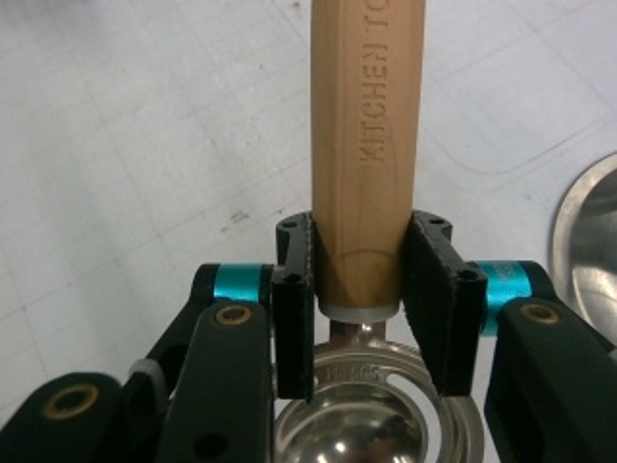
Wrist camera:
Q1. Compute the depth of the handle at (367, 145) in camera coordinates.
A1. 0.090 m

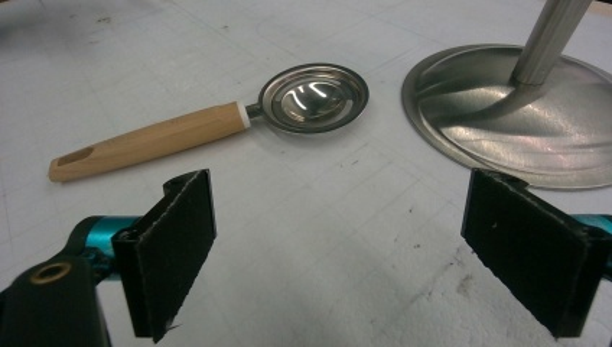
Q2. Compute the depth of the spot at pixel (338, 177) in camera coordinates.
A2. 0.175 m

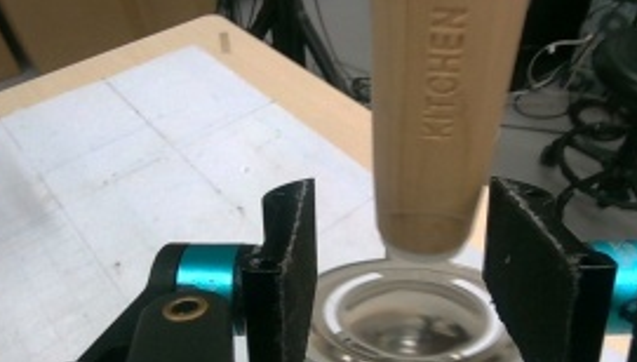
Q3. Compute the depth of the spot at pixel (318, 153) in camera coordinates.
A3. 0.546 m

